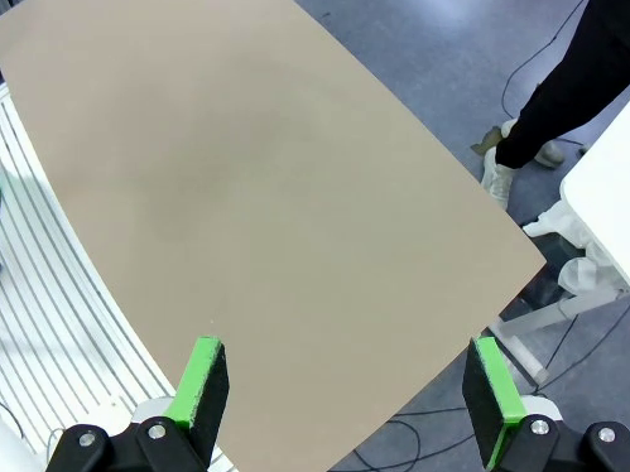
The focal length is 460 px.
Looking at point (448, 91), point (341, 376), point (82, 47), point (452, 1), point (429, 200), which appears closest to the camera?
point (341, 376)

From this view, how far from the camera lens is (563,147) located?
1.904m

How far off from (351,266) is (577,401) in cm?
139.5

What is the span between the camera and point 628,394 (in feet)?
4.969

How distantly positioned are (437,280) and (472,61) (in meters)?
1.704

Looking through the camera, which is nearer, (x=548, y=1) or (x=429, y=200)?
(x=429, y=200)

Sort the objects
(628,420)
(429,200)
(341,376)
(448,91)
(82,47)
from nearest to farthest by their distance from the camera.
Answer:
(341,376) < (429,200) < (82,47) < (628,420) < (448,91)

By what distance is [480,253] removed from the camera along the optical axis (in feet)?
2.371

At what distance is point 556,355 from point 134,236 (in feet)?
5.150

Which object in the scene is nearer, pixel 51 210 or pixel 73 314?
pixel 73 314

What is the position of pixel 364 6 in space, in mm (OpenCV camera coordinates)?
(238, -1146, 2084)

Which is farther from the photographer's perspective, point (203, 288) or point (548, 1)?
point (548, 1)

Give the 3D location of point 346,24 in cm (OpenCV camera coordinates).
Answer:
(14.5, -101.3, 203.0)

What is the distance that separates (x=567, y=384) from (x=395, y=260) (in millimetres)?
1299

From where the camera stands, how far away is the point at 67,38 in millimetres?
819

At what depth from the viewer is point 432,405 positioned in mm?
1503

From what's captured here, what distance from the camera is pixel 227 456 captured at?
1.943ft

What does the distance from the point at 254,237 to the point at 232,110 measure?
0.791ft

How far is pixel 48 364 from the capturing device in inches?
29.07

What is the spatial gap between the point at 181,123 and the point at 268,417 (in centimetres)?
50.7

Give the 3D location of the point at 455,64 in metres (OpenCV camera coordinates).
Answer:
(0.659, -0.812, 1.994)

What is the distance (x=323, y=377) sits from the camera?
640 mm

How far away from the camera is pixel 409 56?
1.987 meters
